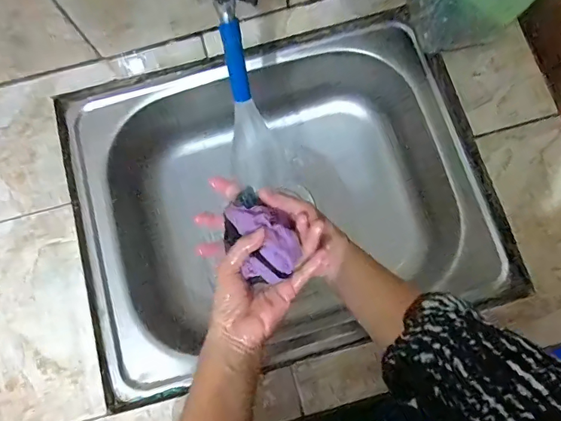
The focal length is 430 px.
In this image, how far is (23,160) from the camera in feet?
1.783

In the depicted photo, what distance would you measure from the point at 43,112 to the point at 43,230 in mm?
154

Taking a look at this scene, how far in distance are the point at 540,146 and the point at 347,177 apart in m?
0.267

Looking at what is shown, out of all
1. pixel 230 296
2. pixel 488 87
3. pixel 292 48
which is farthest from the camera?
pixel 292 48

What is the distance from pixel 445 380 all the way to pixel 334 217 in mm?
363

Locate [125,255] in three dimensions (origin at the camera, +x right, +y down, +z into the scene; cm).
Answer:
(-19.9, 5.7, 55.2)

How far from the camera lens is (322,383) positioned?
1.565ft

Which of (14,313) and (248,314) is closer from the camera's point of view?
(248,314)

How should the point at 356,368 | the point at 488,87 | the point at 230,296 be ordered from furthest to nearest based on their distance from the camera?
the point at 488,87 → the point at 356,368 → the point at 230,296

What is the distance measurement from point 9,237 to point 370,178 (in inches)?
19.68

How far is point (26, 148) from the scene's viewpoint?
1.790ft

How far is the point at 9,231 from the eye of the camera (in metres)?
0.524

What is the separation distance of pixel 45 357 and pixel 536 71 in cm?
67.4

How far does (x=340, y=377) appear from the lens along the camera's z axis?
18.70 inches

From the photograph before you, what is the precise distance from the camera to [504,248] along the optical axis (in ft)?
1.664

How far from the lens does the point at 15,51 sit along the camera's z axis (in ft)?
1.684

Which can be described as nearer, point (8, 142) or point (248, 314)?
point (248, 314)

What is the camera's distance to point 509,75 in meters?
0.525

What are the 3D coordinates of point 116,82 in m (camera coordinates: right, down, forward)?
(-0.218, -0.170, 0.571)

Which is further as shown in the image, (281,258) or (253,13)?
(253,13)

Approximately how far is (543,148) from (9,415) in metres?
0.682

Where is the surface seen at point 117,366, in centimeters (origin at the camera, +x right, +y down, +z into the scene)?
(-19.0, 18.1, 50.1)

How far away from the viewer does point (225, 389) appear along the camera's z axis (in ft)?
1.279
